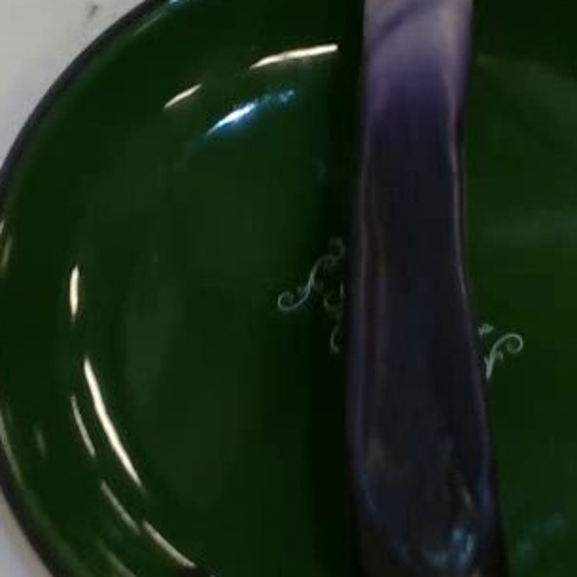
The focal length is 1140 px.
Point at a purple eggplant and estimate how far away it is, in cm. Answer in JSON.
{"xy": [417, 364], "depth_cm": 29.1}
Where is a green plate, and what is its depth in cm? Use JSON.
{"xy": [159, 381], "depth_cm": 32.5}
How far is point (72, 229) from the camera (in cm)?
33.1
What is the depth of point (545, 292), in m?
0.328
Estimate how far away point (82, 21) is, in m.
0.367
